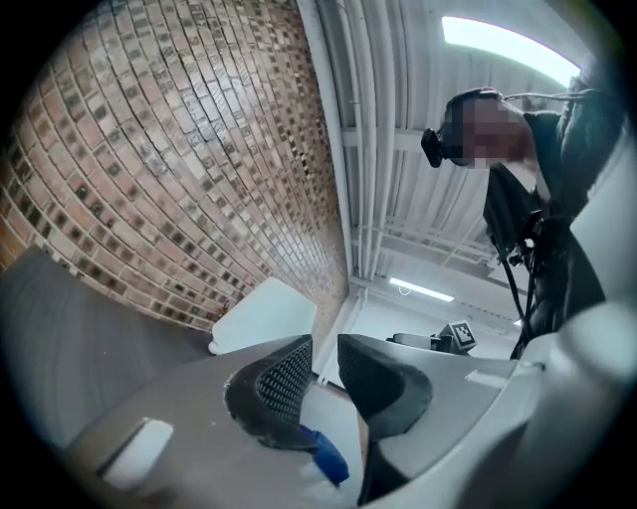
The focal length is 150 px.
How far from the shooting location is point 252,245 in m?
0.85

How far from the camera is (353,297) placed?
369.7 cm

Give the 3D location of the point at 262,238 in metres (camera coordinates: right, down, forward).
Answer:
(-0.372, -0.110, 0.901)

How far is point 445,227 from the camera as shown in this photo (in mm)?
1783

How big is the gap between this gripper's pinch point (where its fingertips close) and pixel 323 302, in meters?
2.32

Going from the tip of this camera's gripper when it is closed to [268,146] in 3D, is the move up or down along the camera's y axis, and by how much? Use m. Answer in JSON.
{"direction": "up", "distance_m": 0.663}

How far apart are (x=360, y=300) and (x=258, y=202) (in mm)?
3285

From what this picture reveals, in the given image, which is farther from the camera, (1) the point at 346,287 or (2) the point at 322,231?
(1) the point at 346,287

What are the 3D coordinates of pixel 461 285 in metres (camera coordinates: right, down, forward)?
(2.681, 0.583, 2.265)

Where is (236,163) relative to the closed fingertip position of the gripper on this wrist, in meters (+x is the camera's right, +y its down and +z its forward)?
(-0.417, -0.495, 0.488)

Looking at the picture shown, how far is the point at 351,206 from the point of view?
239.3 cm

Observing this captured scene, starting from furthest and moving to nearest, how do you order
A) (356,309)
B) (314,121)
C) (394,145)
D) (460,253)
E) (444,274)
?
(356,309) → (444,274) → (460,253) → (394,145) → (314,121)

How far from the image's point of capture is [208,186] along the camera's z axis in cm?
52.7

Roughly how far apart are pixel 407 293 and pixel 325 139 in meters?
3.16

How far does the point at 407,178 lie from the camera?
162.6 cm

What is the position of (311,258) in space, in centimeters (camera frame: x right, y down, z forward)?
(-11.3, 3.4, 153.8)

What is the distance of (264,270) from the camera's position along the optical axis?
999mm

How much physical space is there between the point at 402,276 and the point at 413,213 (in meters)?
1.68

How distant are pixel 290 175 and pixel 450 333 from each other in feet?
3.62

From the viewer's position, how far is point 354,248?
286.0 centimetres

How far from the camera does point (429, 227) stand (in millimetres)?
1941

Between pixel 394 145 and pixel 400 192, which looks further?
pixel 400 192

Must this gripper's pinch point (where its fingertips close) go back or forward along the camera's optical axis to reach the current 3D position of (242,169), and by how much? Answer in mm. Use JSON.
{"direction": "forward", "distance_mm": 526}

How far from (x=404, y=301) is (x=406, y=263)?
833 mm

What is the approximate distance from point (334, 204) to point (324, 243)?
1.496 feet

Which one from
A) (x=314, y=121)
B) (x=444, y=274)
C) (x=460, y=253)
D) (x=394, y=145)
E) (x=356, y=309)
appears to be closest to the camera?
(x=314, y=121)

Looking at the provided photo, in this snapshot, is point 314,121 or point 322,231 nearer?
point 314,121
